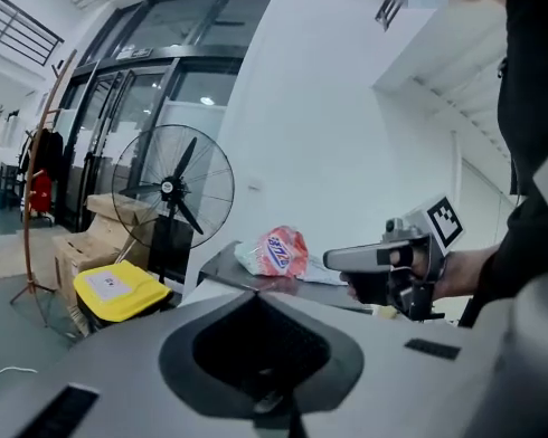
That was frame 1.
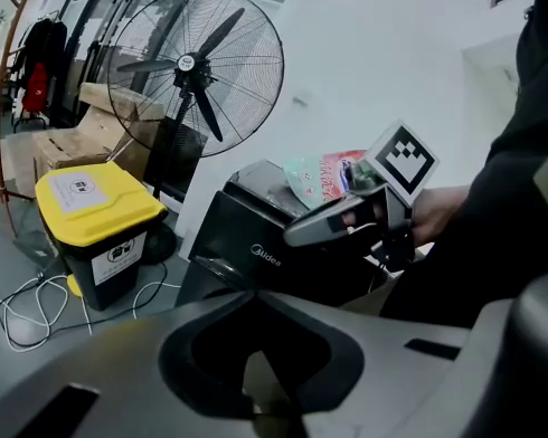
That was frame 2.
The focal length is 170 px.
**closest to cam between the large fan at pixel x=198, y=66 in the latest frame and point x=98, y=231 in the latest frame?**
Point x=98, y=231 in the latest frame, it seems.

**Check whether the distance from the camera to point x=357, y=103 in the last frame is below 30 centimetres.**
no

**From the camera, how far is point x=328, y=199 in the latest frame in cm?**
35.5 centimetres.

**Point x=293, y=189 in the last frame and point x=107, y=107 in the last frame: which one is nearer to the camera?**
I'd say point x=293, y=189 in the last frame.

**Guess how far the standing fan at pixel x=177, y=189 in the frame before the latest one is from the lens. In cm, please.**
90.2 centimetres, roughly.

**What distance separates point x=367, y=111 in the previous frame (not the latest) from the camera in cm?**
120.5 centimetres from the camera.

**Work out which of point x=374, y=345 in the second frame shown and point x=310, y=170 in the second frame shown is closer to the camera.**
That's point x=374, y=345 in the second frame shown.

